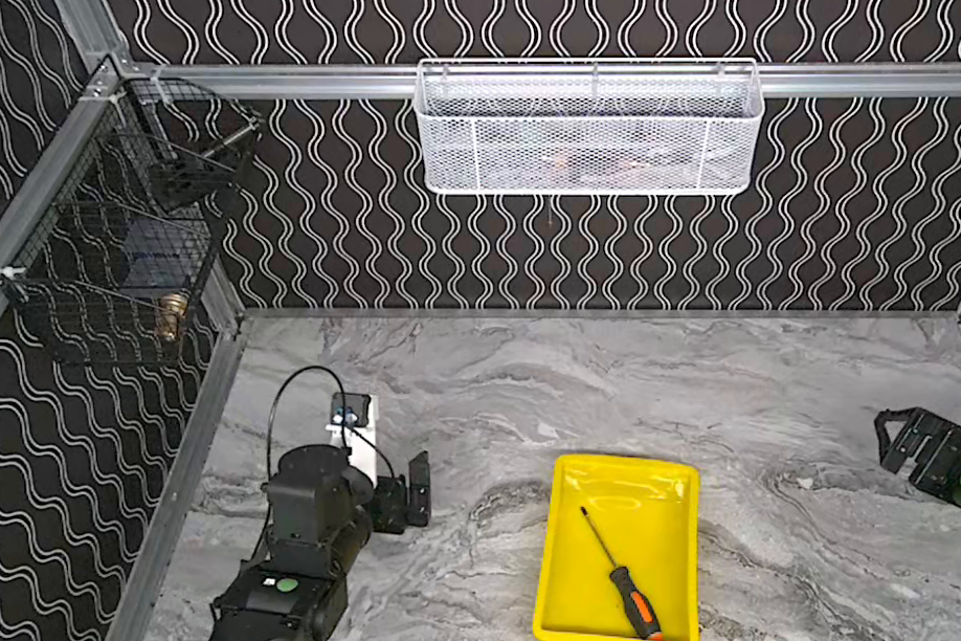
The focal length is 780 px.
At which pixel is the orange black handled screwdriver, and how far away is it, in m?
(641, 610), 0.894 m
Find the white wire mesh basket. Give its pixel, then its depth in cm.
(585, 128), 61.7 cm
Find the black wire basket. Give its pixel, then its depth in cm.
(120, 263), 93.8 cm
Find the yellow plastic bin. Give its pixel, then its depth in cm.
(647, 514), 100.7 cm
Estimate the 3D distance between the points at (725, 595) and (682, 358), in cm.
38.1
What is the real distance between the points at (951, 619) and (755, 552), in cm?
23.3
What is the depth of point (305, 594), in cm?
61.3
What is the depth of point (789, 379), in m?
1.148
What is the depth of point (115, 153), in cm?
98.3
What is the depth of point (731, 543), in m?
0.983
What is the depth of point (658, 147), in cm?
96.9
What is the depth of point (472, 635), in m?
0.908
